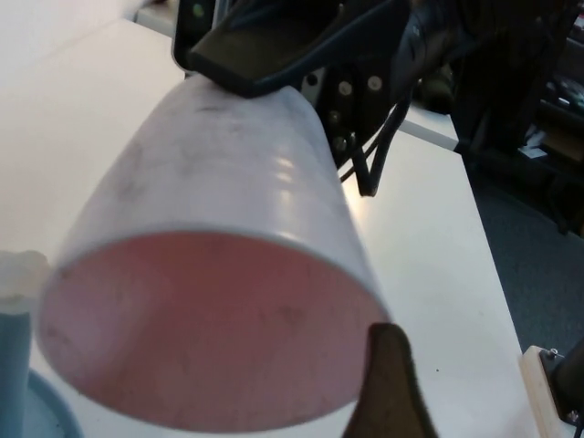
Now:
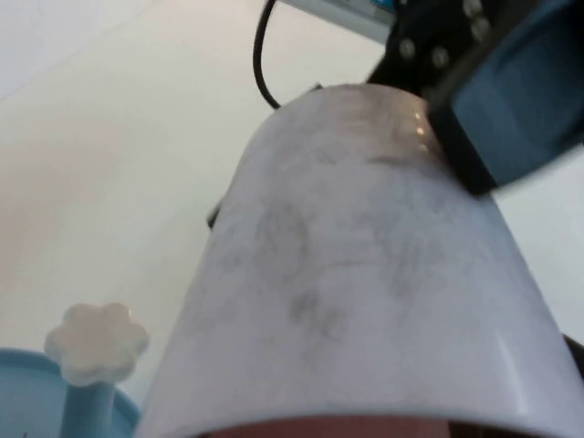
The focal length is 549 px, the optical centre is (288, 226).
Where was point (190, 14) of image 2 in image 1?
[116, 60]
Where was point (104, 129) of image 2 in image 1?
[33, 156]
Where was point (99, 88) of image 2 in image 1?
[28, 122]
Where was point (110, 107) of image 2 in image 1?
[39, 138]
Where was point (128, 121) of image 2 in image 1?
[56, 150]
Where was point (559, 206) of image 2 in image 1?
[453, 222]
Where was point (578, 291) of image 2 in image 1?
[468, 290]
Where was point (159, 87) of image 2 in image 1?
[86, 121]
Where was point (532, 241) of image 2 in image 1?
[429, 250]
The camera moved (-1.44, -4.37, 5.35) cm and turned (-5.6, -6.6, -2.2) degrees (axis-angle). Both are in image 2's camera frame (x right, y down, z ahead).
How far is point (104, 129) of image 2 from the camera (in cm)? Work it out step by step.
Match in image 1: (33, 156)
Lens distortion: small
Corrected for the turn = (33, 156) rotated by (5.6, 6.6, 2.2) degrees = (106, 97)
Disparity in y = 97 - 129 = -32 px
Pixels from centre = 97 - 226 = -129 px
Depth = (focal length * move down - pixels from centre * move ahead) / disparity = (549 * (-4.37) - (-129) * 5.35) / (-32) = (-2399.13 - (-690.15)) / (-32) = -1708.98 / (-32) = 53.4 cm
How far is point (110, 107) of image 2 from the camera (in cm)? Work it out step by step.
Match in image 1: (39, 138)
Lens distortion: small
Corrected for the turn = (39, 138) rotated by (5.6, 6.6, 2.2) degrees = (112, 79)
Disparity in y = 79 - 107 = -28 px
Pixels from centre = 79 - 226 = -147 px
Depth = (focal length * move down - pixels from centre * move ahead) / disparity = (549 * (-4.37) - (-147) * 5.35) / (-28) = (-2399.13 - (-786.45)) / (-28) = -1612.68 / (-28) = 57.6 cm
